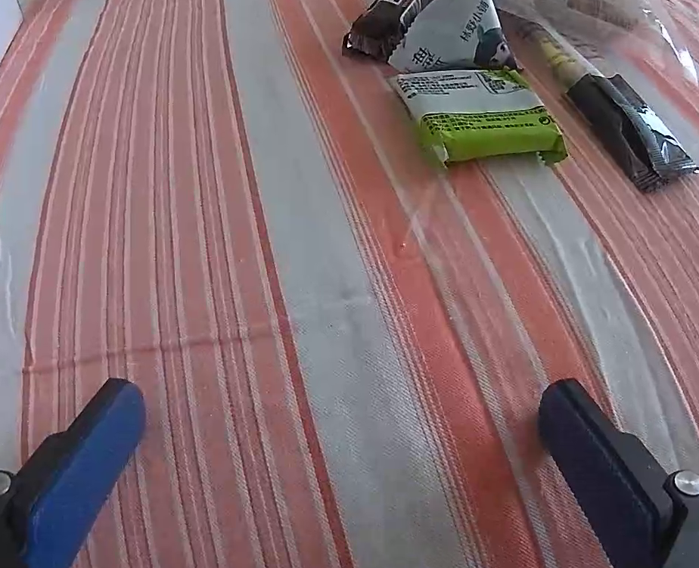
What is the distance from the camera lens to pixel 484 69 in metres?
0.184

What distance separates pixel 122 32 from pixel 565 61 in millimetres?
241

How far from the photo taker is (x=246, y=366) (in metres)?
0.120

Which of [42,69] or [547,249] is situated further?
[42,69]

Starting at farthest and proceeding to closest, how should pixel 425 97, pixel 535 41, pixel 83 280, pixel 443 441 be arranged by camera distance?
pixel 535 41 → pixel 425 97 → pixel 83 280 → pixel 443 441

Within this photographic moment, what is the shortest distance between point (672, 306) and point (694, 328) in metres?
0.011

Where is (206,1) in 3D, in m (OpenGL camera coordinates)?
(-0.086, 0.170, -0.236)

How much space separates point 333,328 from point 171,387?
4.7 centimetres

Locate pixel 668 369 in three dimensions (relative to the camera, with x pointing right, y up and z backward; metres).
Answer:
(0.098, -0.028, -0.118)

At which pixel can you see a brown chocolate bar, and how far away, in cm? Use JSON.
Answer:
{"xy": [398, 6], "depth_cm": 19.4}

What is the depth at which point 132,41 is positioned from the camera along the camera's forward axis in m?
0.212

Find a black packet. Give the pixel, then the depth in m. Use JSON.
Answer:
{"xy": [632, 127], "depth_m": 0.162}

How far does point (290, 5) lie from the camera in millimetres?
229

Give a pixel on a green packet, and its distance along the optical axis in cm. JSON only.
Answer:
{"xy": [485, 116], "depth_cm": 15.6}

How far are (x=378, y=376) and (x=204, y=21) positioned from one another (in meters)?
0.217

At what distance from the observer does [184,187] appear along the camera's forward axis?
0.153 meters

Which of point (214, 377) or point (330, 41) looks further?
point (330, 41)

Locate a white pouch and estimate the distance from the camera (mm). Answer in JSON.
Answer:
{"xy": [455, 29], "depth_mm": 170}

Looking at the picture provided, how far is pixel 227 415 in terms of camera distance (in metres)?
0.113

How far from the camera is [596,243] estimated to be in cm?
14.3

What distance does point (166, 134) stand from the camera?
0.169 meters
